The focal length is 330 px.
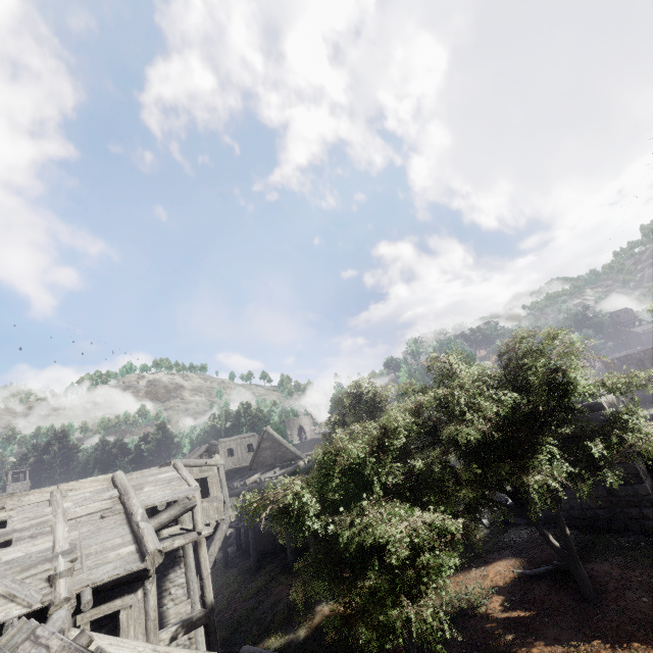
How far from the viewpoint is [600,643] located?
8523mm

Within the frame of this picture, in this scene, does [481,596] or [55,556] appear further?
[481,596]

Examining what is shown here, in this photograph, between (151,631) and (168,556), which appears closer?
(151,631)

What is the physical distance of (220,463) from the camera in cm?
1741

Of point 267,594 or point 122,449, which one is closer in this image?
point 267,594

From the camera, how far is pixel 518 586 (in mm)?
11859

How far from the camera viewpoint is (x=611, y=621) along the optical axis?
8922 millimetres

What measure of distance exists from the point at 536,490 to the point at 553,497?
160 cm

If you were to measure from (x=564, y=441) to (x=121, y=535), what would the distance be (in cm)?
1504

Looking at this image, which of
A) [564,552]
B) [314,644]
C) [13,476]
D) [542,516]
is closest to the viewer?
[564,552]

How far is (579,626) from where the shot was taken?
9328 millimetres

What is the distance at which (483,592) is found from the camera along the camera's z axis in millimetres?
11945

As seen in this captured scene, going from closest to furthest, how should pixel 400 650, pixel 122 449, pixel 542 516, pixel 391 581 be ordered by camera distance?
pixel 391 581 → pixel 400 650 → pixel 542 516 → pixel 122 449

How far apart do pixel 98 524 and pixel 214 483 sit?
20.0ft

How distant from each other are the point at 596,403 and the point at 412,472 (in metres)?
10.2

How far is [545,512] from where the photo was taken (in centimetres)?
1529

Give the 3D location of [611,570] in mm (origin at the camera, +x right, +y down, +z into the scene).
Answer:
(9465, 8110, 10836)

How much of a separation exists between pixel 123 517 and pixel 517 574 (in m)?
14.8

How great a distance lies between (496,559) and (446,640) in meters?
4.46

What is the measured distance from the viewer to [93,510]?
39.3 ft

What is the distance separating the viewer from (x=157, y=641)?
962 centimetres

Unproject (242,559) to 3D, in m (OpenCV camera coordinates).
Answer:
(-6.65, 18.41, 25.78)

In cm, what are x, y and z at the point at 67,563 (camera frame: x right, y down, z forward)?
(-750, 688, 947)
